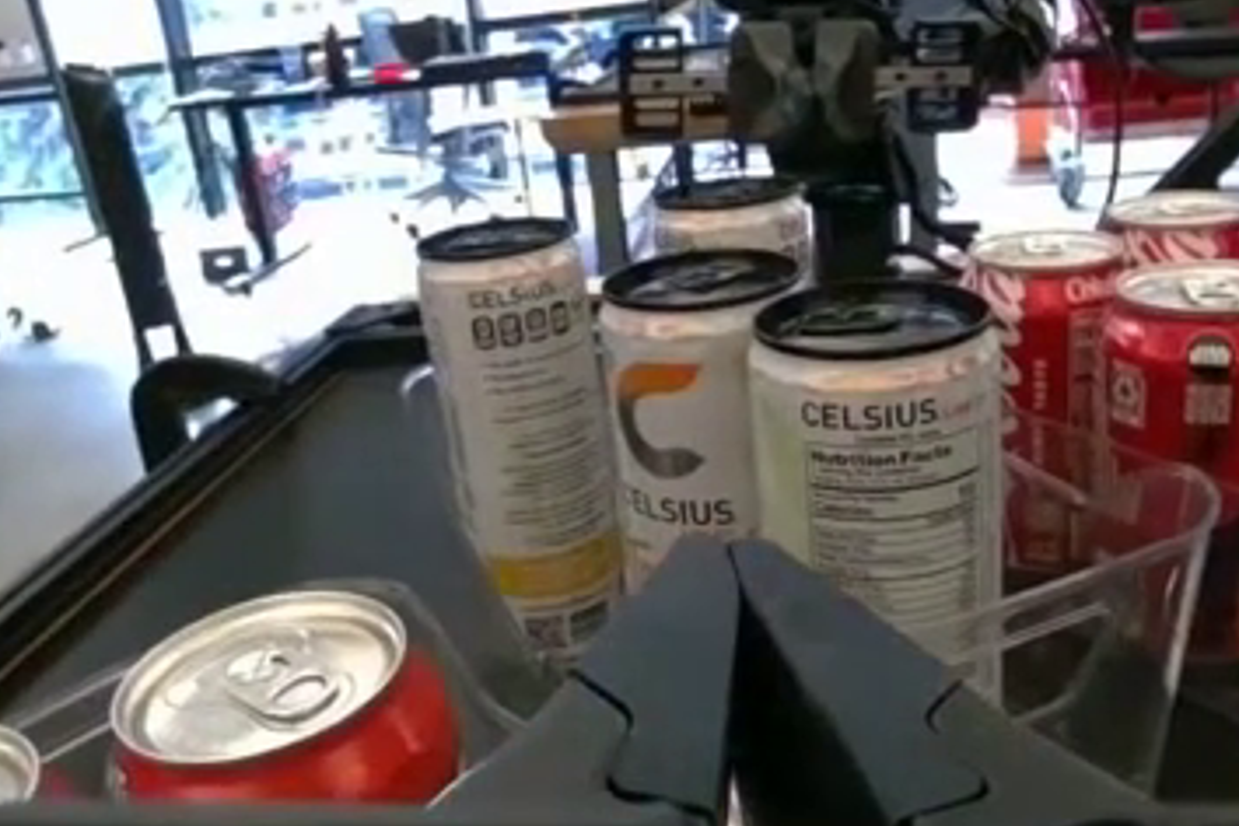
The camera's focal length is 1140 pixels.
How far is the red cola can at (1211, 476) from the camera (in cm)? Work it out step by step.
Real size ~ 13.3 cm
Edges: (1211, 264), (1211, 663)
Size in the image = 663 - 264 = 399 px
Depth = focal length * real size / size in the image = 1140 * 13.3 / 399 = 38.0 cm
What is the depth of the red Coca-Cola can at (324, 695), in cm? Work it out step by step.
Real size ~ 6.8 cm
Edges: (117, 692), (449, 697)
Size in the image = sqrt((449 - 117)**2 + (697 - 692)**2) = 332 px
Depth = focal length * real size / size in the image = 1140 * 6.8 / 332 = 23.3 cm
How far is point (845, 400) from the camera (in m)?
0.278
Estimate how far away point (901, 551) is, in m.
0.290
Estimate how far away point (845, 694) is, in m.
0.072
